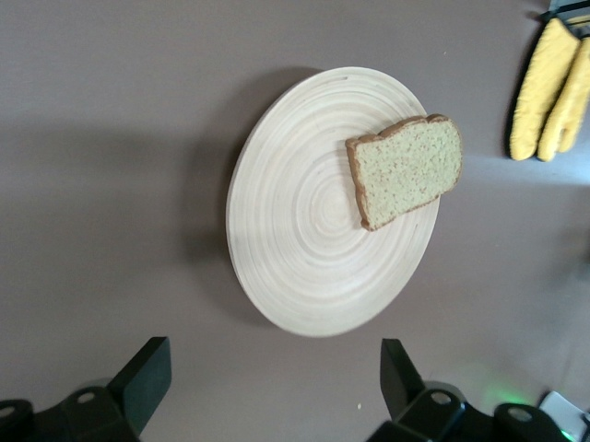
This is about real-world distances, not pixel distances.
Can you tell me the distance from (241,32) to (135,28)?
3.67 inches

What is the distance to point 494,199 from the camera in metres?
0.646

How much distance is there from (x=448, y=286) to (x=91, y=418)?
2.056 ft

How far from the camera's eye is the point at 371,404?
22.96 inches

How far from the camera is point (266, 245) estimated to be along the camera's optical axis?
1.239 ft

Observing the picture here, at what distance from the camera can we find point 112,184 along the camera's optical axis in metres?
0.300

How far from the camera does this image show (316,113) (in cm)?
36.9

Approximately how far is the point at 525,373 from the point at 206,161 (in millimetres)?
1019

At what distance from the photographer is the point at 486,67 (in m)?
0.543

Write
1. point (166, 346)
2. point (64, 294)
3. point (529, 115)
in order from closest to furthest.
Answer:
1. point (166, 346)
2. point (64, 294)
3. point (529, 115)

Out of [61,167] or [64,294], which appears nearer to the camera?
[61,167]

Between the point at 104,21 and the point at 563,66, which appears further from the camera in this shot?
the point at 563,66

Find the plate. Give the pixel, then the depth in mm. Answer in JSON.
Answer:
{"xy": [304, 229], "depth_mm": 412}

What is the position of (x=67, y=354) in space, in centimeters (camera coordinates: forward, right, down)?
(31.2, -20.3, 11.5)

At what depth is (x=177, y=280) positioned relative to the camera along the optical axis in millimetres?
353

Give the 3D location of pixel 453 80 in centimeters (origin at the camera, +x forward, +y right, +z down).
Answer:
(50.9, 22.3, -20.8)

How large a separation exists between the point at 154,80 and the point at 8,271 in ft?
0.624

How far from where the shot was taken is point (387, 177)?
430 millimetres
